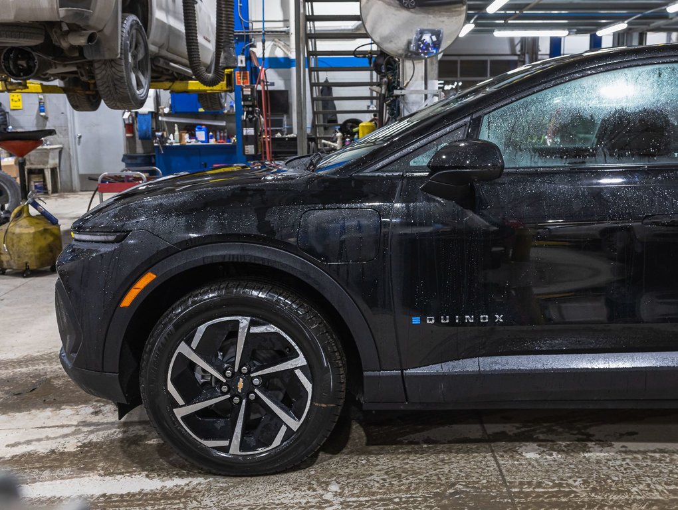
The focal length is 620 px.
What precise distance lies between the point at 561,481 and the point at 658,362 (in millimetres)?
570

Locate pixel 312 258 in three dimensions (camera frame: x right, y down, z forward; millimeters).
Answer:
(-94, 13, 2227)

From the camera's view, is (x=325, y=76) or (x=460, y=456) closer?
(x=460, y=456)

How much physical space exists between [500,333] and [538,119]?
80cm

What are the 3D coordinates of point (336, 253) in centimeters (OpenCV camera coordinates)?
(-1, -1, 222)

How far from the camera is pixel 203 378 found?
2.38 meters

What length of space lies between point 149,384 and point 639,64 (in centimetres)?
219

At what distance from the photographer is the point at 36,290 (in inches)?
222

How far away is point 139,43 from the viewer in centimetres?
606

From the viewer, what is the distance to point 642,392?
7.43ft

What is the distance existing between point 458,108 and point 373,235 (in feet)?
1.97

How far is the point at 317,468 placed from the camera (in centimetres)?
248

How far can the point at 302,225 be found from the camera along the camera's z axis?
2.24 metres

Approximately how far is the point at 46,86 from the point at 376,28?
591 centimetres

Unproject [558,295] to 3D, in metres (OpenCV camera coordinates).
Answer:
(0.78, 0.14, 2.21)

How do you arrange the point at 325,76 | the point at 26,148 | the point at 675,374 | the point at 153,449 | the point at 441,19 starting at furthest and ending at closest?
the point at 325,76 > the point at 26,148 > the point at 441,19 > the point at 153,449 > the point at 675,374

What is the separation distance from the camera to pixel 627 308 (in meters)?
2.22

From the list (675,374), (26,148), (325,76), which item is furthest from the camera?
(325,76)

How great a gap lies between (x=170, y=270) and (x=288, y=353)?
53 centimetres

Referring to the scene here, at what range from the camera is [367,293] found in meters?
2.23

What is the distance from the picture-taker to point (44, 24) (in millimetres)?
4980

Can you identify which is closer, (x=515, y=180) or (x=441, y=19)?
(x=515, y=180)

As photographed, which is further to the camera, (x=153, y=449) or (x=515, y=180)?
(x=153, y=449)
